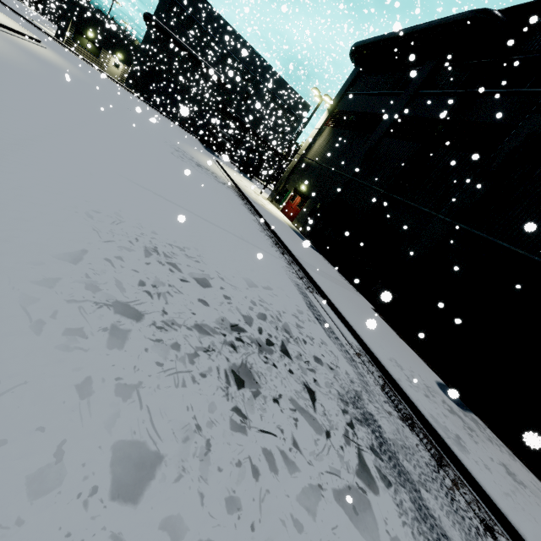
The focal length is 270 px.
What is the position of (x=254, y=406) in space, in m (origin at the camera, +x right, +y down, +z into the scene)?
(-0.20, 1.70, 3.38)

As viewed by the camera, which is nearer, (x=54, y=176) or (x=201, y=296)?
(x=201, y=296)

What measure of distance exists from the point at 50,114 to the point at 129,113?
516 inches

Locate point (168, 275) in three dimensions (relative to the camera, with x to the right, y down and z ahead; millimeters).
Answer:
(-1770, 81, 4699)

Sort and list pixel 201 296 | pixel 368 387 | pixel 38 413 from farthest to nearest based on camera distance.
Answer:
pixel 368 387 > pixel 201 296 > pixel 38 413

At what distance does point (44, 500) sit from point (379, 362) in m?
6.77

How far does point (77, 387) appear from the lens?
2326mm

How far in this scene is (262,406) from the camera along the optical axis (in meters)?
3.46

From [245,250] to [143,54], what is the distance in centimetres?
4301

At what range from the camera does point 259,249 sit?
32.2 feet

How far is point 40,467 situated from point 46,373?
2.45 feet

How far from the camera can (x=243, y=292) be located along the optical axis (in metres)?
6.01

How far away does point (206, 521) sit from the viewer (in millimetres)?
2098

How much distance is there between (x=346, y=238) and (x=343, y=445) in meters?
13.6

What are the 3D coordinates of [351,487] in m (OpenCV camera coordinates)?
(0.97, 2.61, 3.26)

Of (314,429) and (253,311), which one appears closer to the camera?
(314,429)

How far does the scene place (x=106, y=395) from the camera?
7.95 ft

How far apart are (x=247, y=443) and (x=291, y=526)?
2.55ft

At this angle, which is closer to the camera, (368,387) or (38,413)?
(38,413)

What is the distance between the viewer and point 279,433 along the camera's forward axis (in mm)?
3264

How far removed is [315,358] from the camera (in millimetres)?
5441

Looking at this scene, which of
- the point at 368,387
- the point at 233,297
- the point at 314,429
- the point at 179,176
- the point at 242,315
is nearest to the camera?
the point at 314,429

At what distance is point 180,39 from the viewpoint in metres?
36.3
